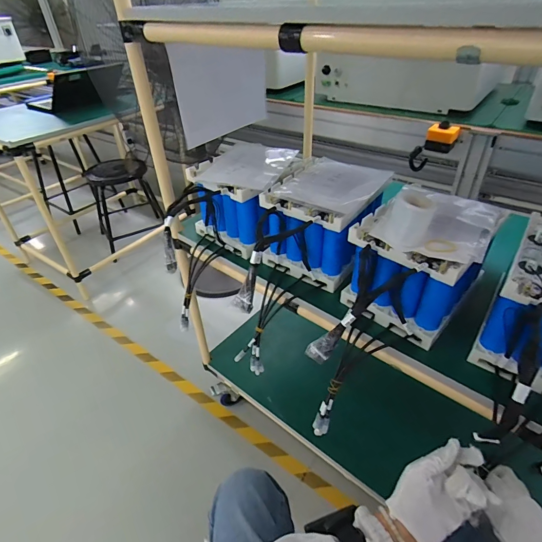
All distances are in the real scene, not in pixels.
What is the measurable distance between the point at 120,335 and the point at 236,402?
615mm

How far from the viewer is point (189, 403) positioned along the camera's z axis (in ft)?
4.118

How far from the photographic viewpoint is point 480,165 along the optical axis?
1.035 m

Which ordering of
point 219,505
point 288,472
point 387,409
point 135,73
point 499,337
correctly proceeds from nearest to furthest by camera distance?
point 499,337
point 219,505
point 135,73
point 387,409
point 288,472

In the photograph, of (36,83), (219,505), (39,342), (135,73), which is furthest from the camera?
(36,83)

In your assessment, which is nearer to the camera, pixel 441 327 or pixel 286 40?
pixel 286 40

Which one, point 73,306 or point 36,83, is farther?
point 36,83

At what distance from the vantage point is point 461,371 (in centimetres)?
54.5

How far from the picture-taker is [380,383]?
3.068 ft

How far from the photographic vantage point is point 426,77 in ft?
3.359

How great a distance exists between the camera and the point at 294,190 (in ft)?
2.207

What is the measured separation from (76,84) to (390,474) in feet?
5.693

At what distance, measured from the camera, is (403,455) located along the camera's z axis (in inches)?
35.29

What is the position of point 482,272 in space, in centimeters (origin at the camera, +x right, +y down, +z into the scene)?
(41.5, 0.3, 69.1)

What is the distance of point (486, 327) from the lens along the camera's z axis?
553 mm

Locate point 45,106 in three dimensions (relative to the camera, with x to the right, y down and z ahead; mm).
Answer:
(-967, -702, 1509)

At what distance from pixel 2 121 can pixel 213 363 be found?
1.352 metres

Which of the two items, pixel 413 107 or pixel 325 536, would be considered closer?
pixel 325 536

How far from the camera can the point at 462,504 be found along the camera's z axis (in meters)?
0.403

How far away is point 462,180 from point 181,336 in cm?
112.9

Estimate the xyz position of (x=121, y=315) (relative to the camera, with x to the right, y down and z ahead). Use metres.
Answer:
(-0.817, 0.243, 1.926)

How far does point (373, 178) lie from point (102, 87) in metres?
1.234

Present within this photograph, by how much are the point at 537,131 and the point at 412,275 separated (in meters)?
0.883
